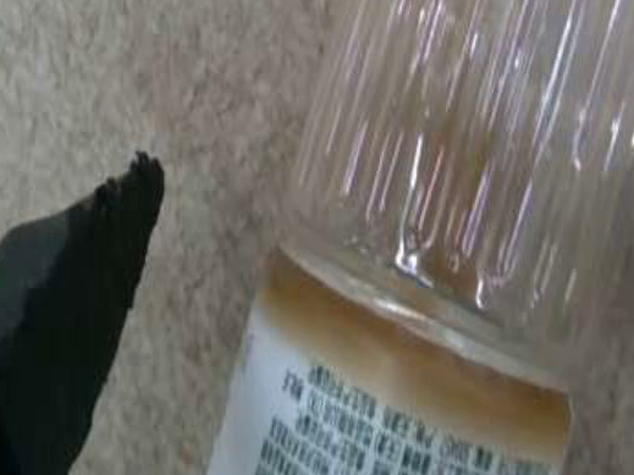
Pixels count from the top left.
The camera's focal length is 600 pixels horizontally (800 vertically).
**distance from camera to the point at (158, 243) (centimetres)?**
14.3

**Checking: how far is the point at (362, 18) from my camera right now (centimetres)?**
12.3

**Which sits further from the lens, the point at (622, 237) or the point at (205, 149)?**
point at (205, 149)

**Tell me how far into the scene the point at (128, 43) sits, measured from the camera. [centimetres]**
14.6

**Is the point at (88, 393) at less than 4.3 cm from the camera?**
No.

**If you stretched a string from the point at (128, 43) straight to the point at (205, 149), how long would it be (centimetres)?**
2.9

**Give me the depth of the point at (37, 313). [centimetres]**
8.1

